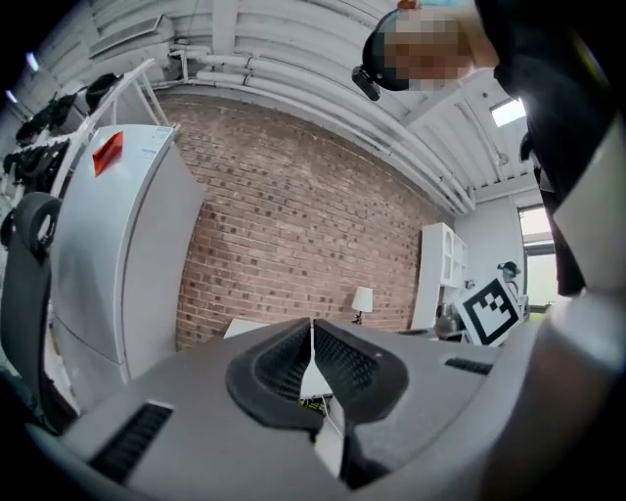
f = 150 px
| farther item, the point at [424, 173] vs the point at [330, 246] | the point at [424, 173] |
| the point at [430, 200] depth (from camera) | 5.8 ft |
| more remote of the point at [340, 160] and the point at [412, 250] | the point at [412, 250] |
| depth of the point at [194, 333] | 2.5 ft |
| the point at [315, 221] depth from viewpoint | 3.7 ft |
